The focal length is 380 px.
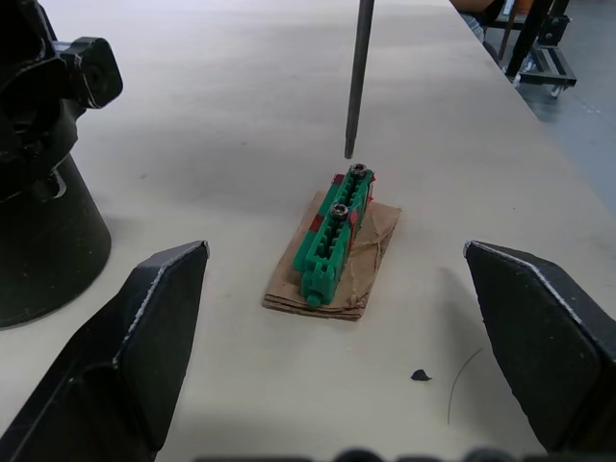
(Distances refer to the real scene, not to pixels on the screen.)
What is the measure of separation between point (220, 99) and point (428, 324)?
0.155 m

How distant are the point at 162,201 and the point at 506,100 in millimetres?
174

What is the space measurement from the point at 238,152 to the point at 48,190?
0.082m

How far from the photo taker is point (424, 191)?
0.139m

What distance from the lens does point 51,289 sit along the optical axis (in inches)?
3.96

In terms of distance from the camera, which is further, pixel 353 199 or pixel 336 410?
pixel 353 199

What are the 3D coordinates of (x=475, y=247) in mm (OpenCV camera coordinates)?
(43, 4, 96)

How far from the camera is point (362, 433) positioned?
3.12 inches

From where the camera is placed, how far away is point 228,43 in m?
0.261

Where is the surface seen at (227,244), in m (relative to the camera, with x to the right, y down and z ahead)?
(-0.025, 0.005, 0.119)

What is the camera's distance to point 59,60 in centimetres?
7.3

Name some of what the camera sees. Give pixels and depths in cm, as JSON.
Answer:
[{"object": "small green block", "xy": [333, 243], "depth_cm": 10.3}]

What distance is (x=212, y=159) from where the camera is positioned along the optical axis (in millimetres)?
155

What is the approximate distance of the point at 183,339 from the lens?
0.083 metres

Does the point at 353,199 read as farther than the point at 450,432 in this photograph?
Yes

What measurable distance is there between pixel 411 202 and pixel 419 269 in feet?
0.101

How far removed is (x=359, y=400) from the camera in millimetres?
84

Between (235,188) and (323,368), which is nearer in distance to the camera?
(323,368)
